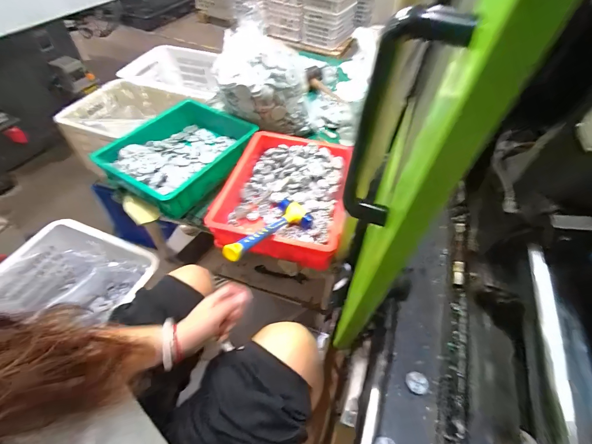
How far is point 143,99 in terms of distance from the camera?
4.247 ft

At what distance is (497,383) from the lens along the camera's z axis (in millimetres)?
467

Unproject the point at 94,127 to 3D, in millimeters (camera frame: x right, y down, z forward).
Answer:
(-717, -338, 1049)

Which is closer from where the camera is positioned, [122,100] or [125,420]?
[125,420]

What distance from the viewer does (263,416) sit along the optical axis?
0.39m

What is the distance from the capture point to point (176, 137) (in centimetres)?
89.7

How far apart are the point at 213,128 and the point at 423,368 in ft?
2.77

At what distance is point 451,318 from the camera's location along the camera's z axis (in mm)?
547

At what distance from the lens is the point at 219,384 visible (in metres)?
0.44

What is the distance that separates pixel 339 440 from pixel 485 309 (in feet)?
1.70

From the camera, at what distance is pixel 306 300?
2.863 feet

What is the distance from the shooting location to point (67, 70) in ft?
6.44

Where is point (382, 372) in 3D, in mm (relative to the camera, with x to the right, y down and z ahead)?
(120, 209, 410)

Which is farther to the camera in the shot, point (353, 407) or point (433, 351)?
point (433, 351)

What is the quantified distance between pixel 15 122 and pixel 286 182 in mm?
2002

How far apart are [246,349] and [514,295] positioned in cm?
45.7

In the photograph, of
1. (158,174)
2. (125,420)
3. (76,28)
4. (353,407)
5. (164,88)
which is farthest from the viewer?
(76,28)

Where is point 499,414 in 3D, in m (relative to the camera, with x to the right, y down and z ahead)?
(0.299, 0.284, 0.435)

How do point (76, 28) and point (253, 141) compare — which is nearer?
point (253, 141)

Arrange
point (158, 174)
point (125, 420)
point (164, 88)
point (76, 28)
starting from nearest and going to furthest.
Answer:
point (125, 420)
point (158, 174)
point (164, 88)
point (76, 28)

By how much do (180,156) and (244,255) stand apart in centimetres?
35.0

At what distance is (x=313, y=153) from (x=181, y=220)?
0.38 meters

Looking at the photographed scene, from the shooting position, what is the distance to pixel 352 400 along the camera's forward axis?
0.40 m
